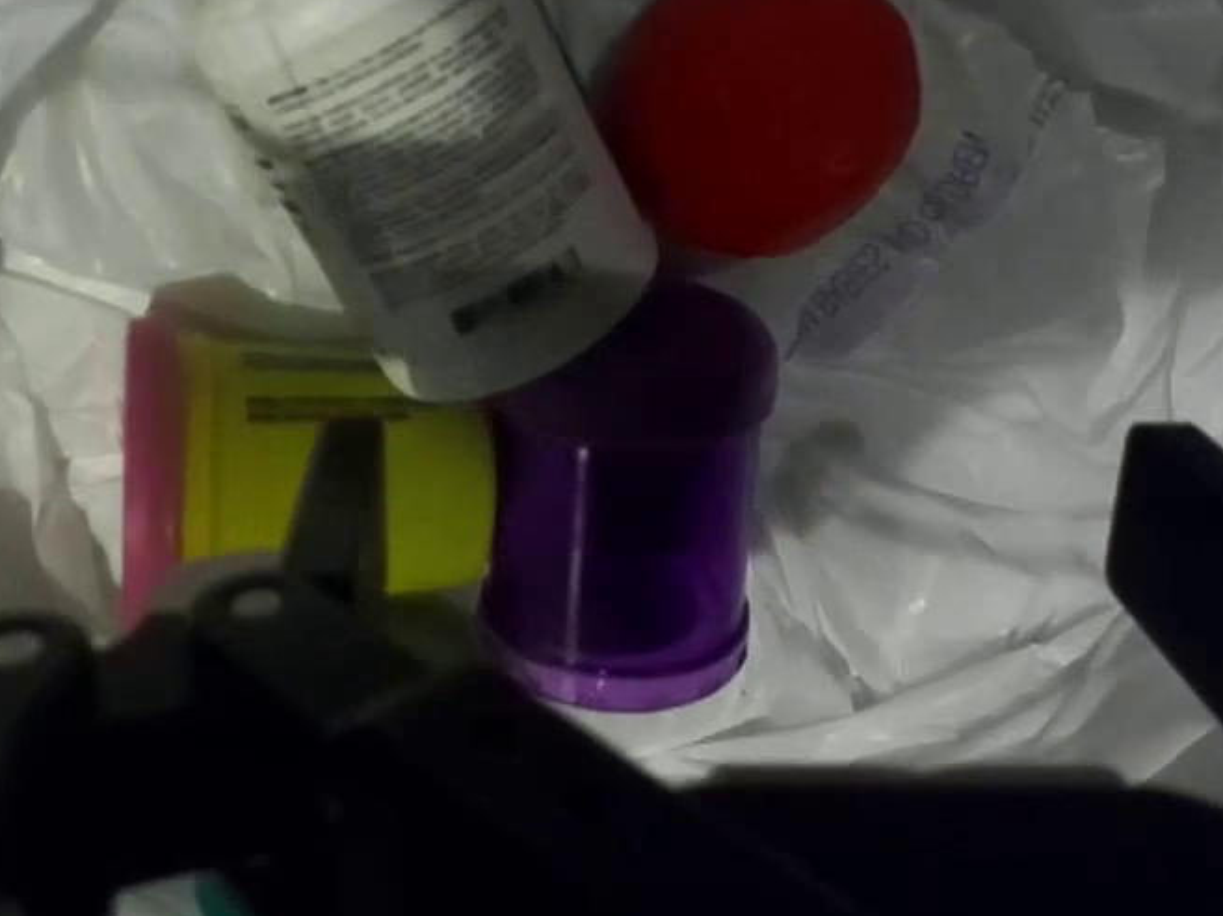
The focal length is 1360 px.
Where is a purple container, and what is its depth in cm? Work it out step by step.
Location: (612, 604)
Opposite edges: (496, 479), (751, 508)
Apparent span = sqrt((751 - 496)^2 + (508 - 479)^2) = 257 px
True span ≈ 3.9 cm
Depth = focal length * true span / apparent span = 1360 * 3.9 / 257 = 20.6 cm
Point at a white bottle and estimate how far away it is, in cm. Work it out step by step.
Location: (381, 62)
Opposite edges: (288, 208), (569, 72)
Apparent span = sqrt((569 - 288)^2 + (208 - 72)^2) = 312 px
True span ≈ 4.0 cm
Depth = focal length * true span / apparent span = 1360 * 4.0 / 312 = 17.4 cm
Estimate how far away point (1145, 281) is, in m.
0.234
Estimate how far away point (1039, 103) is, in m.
0.220
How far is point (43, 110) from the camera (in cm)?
20.3
